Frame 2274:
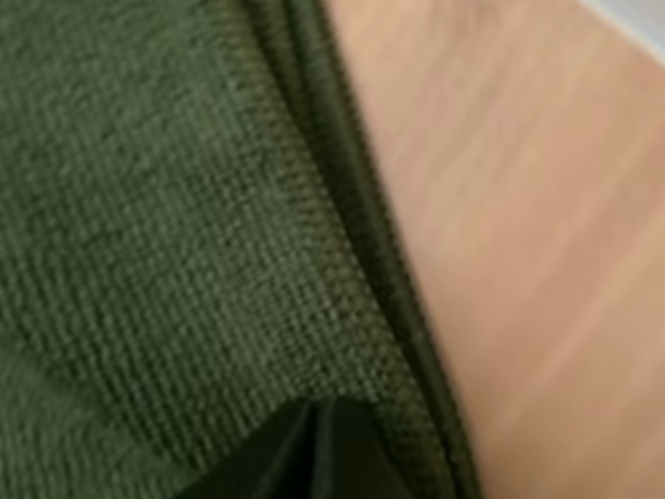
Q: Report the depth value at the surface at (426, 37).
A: 13.2cm
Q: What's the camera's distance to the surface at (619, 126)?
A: 12.3cm
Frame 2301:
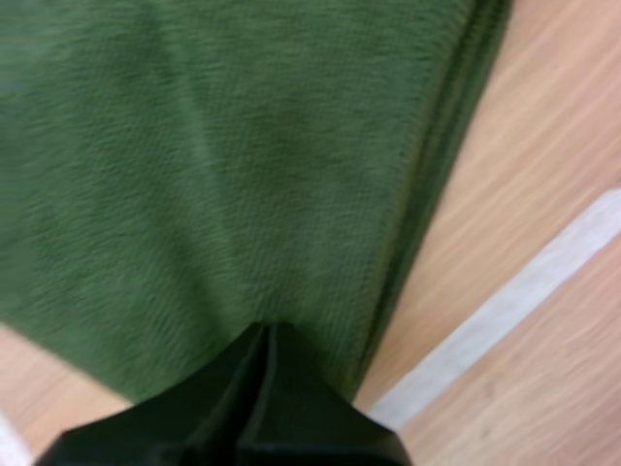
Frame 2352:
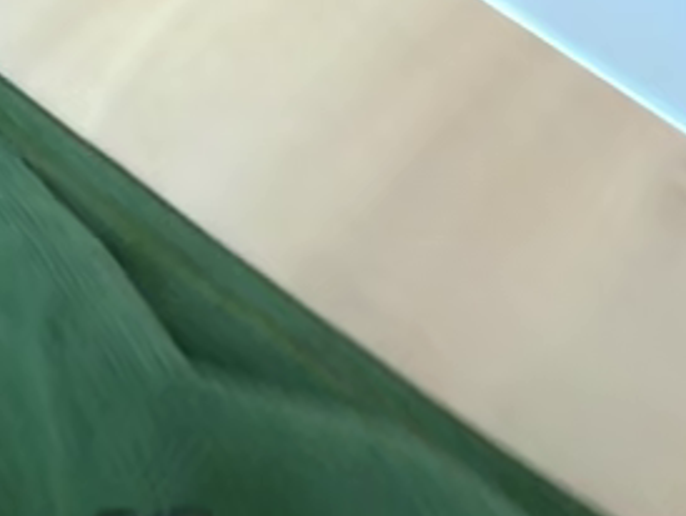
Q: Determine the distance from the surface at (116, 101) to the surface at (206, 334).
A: 6.5cm
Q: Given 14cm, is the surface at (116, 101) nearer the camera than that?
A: no
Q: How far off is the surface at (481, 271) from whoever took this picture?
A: 20.9cm
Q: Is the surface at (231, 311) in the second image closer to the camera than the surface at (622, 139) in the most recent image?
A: yes
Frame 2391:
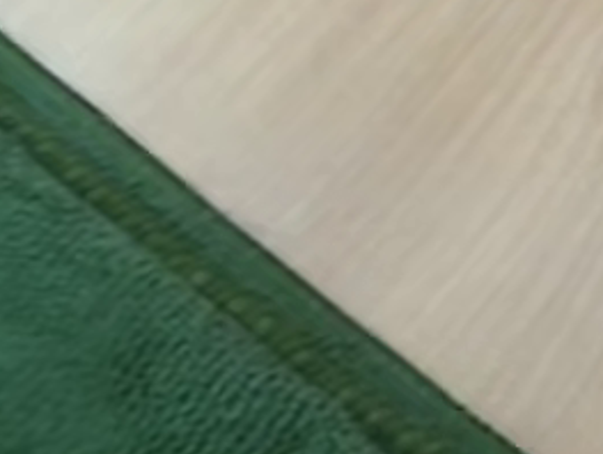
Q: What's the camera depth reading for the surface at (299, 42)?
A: 17.3cm
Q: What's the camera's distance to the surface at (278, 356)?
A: 13.1cm
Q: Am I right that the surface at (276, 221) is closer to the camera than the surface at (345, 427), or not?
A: no
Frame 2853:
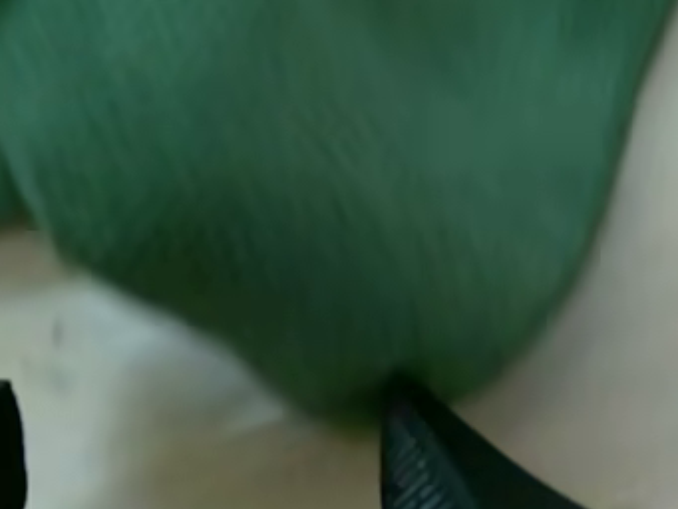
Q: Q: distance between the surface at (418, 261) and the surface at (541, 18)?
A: 5.6cm
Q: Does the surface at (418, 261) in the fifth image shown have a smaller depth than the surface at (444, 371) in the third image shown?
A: yes
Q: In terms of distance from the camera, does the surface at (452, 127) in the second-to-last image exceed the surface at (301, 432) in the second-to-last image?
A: yes
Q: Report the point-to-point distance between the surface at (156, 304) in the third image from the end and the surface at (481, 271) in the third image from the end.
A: 7.1cm
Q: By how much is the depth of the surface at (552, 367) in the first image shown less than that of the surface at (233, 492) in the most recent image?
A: 2.8cm
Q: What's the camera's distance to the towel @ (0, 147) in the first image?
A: 13.4cm
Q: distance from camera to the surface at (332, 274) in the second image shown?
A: 12.3cm
